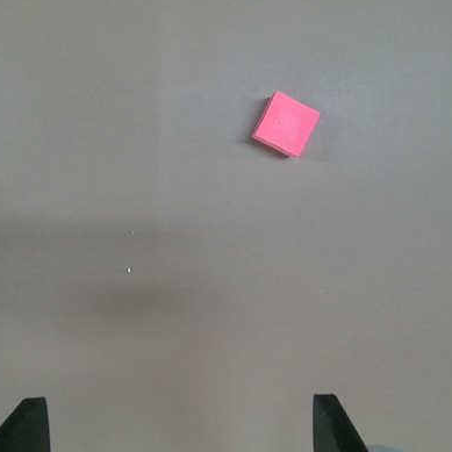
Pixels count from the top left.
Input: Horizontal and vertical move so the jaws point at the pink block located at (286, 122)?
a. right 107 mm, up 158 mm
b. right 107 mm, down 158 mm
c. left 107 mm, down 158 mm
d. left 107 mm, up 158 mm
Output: a
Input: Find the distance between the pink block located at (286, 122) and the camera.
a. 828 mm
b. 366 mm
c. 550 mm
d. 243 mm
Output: c
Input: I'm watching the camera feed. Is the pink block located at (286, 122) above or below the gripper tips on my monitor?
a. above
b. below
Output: a
